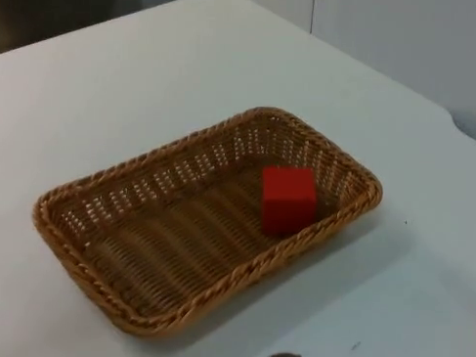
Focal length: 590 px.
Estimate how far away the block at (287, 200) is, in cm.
55.7
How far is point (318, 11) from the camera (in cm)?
89.4
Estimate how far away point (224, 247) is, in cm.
57.9
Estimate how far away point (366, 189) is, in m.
0.59
